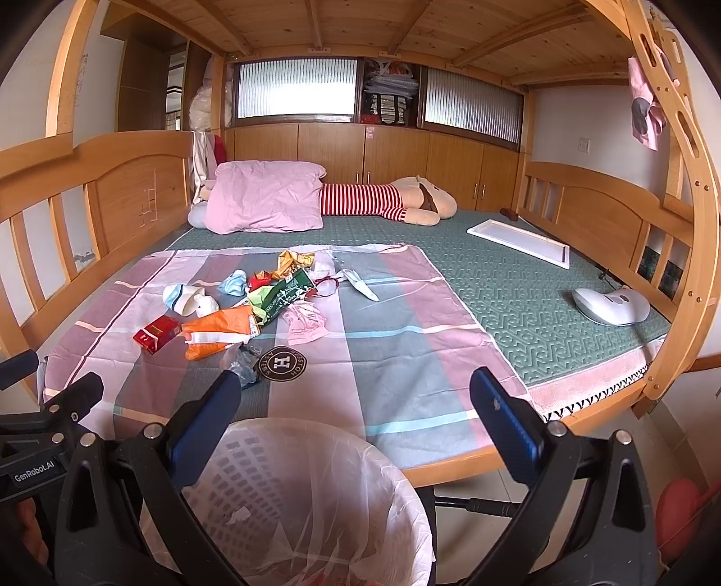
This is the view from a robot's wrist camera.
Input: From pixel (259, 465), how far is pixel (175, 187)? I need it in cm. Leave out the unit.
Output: 115.4
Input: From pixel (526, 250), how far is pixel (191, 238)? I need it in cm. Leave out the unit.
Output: 139.9
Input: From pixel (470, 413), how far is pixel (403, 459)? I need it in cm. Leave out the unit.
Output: 12.5
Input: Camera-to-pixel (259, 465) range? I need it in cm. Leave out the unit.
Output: 28.6
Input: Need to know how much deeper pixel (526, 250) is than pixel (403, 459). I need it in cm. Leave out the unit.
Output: 70.9
